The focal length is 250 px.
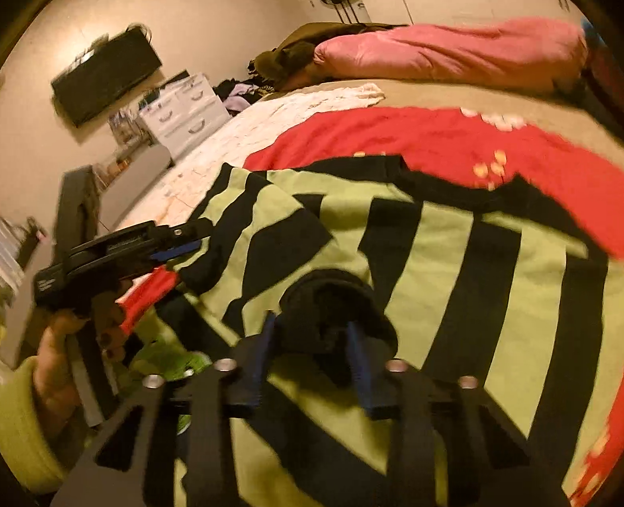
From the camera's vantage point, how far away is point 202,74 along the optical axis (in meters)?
1.23

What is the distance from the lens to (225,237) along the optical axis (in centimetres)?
23.5

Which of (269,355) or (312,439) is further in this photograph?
(312,439)

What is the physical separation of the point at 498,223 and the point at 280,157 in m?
0.30

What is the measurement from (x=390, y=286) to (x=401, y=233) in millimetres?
47

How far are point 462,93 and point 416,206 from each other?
1.415 feet

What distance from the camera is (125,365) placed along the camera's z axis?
0.649ft

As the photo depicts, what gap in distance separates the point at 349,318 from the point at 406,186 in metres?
0.16

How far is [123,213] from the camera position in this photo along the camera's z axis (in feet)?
3.61

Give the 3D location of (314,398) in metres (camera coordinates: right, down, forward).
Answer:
(0.002, 0.092, 0.136)

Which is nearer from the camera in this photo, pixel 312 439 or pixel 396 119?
pixel 312 439

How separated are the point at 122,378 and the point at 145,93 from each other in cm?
195.3

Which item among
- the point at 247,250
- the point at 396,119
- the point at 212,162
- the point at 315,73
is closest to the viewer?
the point at 247,250

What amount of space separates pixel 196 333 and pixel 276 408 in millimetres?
110

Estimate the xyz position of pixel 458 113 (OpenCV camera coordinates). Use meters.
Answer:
(0.221, -0.213, 0.276)

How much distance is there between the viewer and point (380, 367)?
7.9 cm

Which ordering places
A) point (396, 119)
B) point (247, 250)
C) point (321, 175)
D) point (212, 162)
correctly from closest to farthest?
point (247, 250) → point (321, 175) → point (396, 119) → point (212, 162)

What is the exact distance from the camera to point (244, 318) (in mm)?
184

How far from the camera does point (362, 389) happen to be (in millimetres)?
71

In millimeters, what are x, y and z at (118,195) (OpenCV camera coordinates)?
(-1121, -344, 1054)

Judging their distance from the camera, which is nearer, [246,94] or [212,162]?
[212,162]

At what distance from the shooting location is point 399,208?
7.61 inches

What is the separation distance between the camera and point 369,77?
59.7cm
